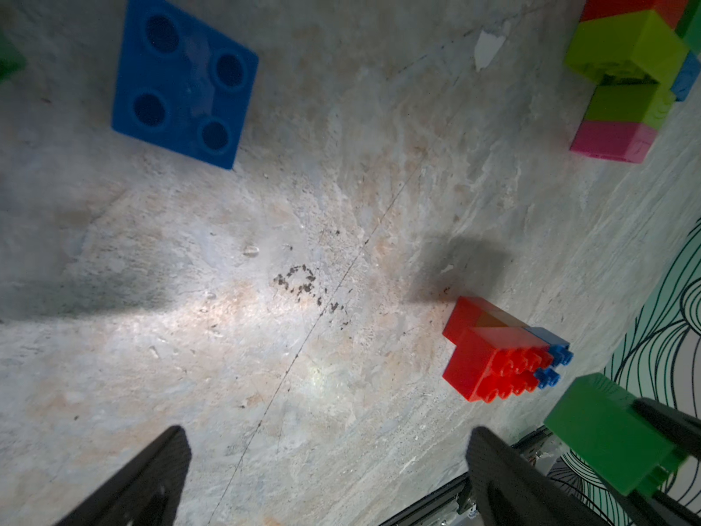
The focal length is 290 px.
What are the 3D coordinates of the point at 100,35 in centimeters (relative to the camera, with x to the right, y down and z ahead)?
(-6.9, -5.9, 7.7)

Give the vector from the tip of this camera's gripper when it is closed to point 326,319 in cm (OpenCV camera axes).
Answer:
(-0.6, -2.3, 6.7)

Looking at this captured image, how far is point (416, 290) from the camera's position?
0.633 ft

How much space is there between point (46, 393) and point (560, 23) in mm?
290

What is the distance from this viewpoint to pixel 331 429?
0.203 metres

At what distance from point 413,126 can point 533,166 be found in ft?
0.370

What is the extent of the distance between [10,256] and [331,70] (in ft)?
0.399

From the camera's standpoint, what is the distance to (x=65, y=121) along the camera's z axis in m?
0.079

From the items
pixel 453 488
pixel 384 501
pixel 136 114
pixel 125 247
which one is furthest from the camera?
pixel 453 488

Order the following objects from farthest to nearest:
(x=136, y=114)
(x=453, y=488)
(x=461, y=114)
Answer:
(x=453, y=488)
(x=461, y=114)
(x=136, y=114)

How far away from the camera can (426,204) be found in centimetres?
16.9

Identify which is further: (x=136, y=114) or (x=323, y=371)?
(x=323, y=371)

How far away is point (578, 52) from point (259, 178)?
19.4 cm

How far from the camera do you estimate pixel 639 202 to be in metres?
0.331

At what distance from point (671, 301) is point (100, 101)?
0.783m

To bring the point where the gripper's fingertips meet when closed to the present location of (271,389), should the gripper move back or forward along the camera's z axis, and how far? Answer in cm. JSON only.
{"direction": "forward", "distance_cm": 6.5}

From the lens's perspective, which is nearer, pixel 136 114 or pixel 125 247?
pixel 136 114

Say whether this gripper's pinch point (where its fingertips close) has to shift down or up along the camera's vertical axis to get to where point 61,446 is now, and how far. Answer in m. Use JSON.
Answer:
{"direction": "down", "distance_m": 0.019}

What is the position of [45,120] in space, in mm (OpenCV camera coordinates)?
(-86, -38, 76)

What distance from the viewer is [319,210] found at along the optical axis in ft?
0.438

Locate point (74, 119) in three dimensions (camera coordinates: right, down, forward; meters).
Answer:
(-0.080, -0.039, 0.080)

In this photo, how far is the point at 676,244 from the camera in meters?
0.475

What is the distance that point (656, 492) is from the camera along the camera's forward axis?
160 millimetres

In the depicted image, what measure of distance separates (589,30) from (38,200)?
0.860ft

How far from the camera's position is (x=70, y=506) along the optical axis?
0.400 feet

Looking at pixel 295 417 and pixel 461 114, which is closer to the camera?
pixel 461 114

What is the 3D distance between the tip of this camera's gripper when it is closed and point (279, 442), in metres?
0.108
